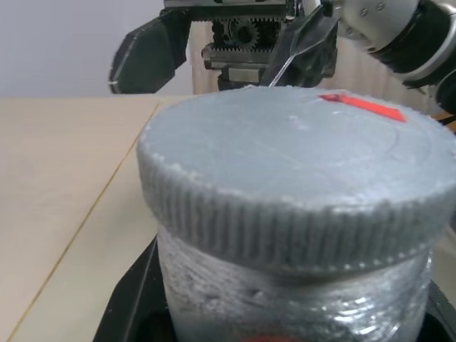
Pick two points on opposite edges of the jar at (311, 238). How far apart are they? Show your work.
Real span: about 4.9 cm
Opposite edges: (158, 234), (435, 242)
Span in pixels = sqrt((435 - 158)^2 + (242 - 234)^2) = 277 px
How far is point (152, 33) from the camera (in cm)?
13.1
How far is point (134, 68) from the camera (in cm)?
11.9
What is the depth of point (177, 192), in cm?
5.3
